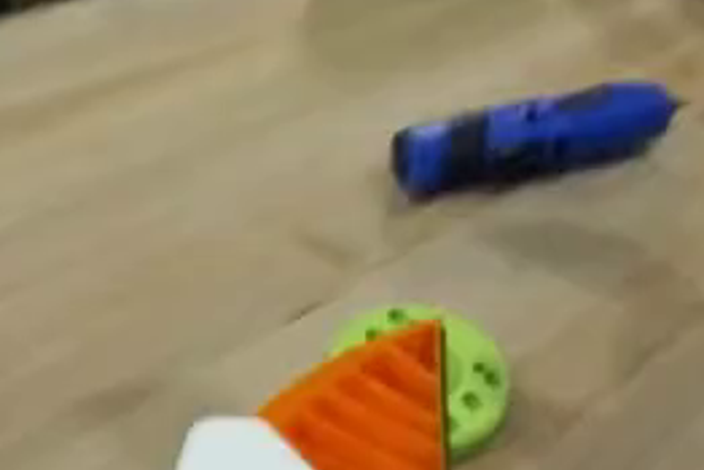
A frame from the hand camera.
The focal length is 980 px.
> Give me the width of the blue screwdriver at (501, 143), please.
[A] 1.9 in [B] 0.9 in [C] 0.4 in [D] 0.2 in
A
